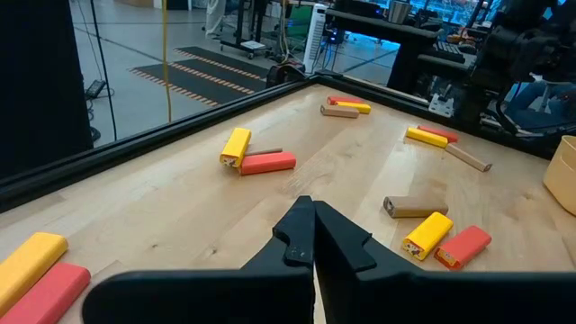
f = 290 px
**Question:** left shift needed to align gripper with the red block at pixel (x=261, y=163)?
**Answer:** yes

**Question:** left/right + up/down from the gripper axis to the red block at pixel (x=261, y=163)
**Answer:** 4.8 centimeters left and 6.8 centimeters down

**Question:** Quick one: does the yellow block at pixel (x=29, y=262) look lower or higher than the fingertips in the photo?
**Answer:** lower

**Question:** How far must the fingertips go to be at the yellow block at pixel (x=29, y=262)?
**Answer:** about 21.9 centimeters

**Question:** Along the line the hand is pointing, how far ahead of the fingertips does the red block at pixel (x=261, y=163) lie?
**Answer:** about 25.0 centimeters

